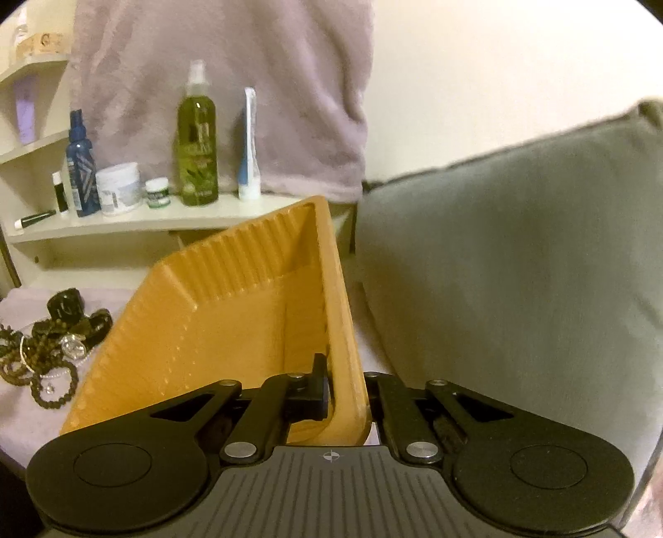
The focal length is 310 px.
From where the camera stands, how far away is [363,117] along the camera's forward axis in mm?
350

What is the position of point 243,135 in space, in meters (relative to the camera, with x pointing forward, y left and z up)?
(0.342, 0.110, 0.185)

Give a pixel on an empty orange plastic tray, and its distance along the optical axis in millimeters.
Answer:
(231, 306), 289 millimeters

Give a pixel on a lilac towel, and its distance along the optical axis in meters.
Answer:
[231, 83], 0.302 meters

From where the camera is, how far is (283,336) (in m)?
0.235

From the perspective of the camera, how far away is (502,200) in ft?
0.616

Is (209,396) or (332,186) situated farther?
(332,186)

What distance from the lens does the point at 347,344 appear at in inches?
4.63

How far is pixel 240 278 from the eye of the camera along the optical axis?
298 millimetres

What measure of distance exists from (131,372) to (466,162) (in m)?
0.337

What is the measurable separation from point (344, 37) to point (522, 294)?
1.095ft

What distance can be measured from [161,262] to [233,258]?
0.252 ft

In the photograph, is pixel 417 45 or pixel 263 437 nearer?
pixel 263 437

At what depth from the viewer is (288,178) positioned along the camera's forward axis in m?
0.378

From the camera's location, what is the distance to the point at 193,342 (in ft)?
0.858

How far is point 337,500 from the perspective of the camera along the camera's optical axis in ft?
0.140

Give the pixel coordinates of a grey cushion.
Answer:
(518, 269)

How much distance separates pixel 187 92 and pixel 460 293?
1.162ft

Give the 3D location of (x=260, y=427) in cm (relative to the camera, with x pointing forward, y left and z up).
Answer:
(6.5, 1.7, -3.3)

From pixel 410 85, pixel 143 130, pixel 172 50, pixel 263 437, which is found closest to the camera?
pixel 263 437
